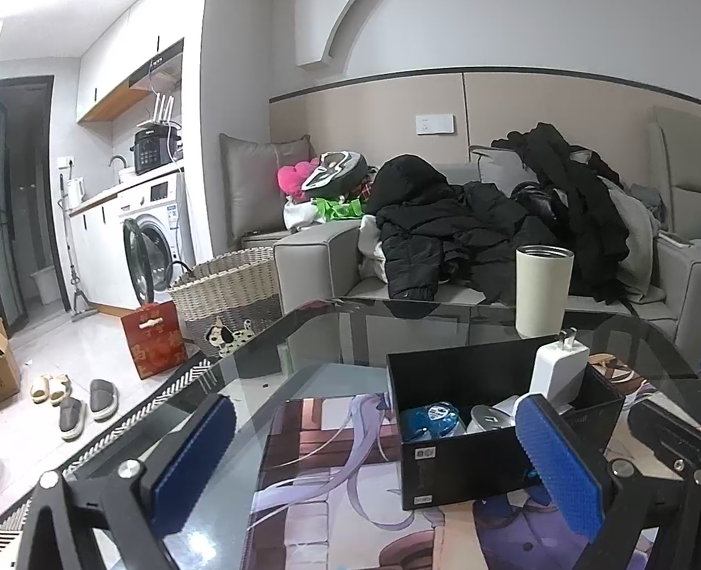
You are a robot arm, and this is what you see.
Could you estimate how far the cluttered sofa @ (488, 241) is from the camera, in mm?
From the viewpoint of this photo, the cluttered sofa @ (488, 241) is 895 mm away.
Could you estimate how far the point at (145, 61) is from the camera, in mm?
From the viewpoint of this photo, the point at (145, 61) is 1453 mm away.
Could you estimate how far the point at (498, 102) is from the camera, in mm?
From the viewpoint of this photo, the point at (498, 102) is 1214 mm away.
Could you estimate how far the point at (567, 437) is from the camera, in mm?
From the viewpoint of this photo, the point at (567, 437) is 71 mm away.
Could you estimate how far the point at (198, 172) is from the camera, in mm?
From the viewpoint of this photo, the point at (198, 172) is 1273 mm away.
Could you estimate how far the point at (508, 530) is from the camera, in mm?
From the viewpoint of this photo, the point at (508, 530) is 165 mm away.
